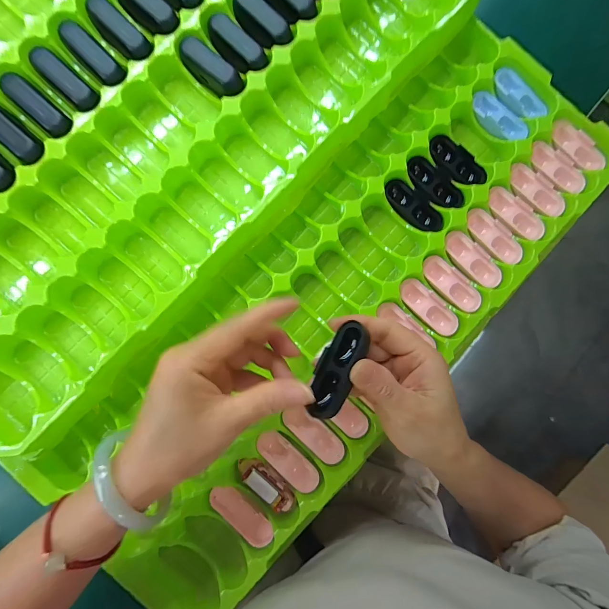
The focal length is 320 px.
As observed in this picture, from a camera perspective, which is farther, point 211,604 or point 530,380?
point 530,380

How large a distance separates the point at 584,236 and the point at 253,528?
4.396ft

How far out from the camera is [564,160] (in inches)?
11.40

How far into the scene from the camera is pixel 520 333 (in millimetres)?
947

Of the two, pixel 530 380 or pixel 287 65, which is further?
pixel 530 380

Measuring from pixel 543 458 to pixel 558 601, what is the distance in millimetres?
893

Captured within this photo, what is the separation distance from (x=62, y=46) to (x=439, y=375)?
0.391 metres

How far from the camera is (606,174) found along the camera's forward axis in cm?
28.4

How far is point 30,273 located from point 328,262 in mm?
252

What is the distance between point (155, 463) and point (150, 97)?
0.941 feet

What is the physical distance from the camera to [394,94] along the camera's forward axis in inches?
11.86

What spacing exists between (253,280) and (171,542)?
0.227 metres

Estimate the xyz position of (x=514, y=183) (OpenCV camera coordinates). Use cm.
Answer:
(20.4, -11.6, 30.3)

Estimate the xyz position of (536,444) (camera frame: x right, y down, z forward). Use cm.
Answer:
(67.7, 40.7, 87.8)

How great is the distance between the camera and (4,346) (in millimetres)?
257

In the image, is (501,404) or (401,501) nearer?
(401,501)

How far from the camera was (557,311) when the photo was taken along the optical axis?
0.971 metres

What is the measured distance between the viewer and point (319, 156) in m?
0.282

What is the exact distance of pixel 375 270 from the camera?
304mm

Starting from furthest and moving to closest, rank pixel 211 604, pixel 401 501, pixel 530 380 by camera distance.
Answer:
pixel 530 380 > pixel 401 501 > pixel 211 604

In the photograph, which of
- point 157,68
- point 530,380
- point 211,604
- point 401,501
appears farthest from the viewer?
point 530,380

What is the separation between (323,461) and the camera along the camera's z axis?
0.273 meters

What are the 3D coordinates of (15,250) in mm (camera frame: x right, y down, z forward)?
(-232, -42, 277)
